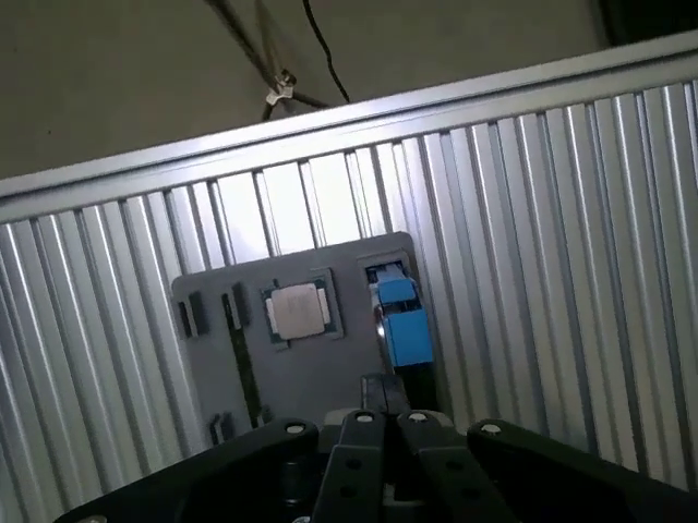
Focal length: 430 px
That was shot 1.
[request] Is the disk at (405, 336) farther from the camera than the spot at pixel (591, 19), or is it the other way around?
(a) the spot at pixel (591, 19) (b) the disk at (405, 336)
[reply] a
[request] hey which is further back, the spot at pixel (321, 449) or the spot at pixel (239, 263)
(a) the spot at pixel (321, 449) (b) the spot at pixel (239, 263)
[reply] b
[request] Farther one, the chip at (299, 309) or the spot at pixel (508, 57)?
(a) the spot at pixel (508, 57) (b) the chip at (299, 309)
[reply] a
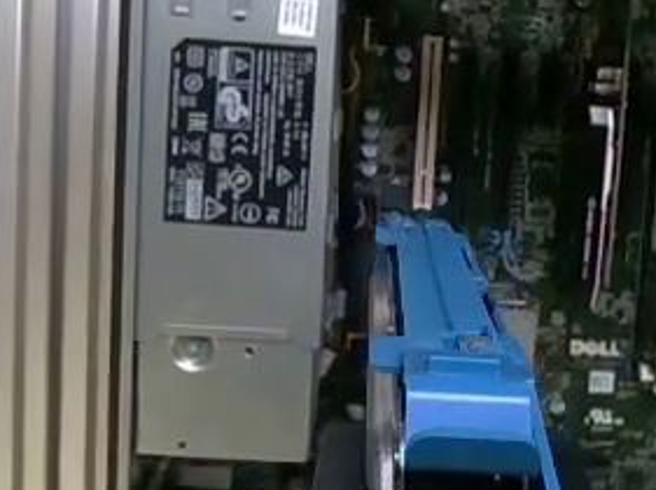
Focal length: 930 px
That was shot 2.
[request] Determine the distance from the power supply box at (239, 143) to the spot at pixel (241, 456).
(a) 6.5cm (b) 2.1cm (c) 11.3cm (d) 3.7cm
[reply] c
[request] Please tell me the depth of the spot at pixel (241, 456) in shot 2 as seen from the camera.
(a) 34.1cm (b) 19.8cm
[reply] a
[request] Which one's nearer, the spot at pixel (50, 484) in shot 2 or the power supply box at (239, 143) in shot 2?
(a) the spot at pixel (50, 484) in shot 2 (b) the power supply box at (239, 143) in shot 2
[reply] b
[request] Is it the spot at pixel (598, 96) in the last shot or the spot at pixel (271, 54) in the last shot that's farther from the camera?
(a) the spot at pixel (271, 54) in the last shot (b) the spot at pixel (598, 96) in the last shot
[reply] b
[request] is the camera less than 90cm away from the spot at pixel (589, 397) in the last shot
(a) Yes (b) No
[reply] a
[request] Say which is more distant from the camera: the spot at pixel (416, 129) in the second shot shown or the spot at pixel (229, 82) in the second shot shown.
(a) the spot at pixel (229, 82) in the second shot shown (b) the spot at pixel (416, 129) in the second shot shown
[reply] b
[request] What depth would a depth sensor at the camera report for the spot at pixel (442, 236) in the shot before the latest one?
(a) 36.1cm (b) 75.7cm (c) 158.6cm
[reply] a
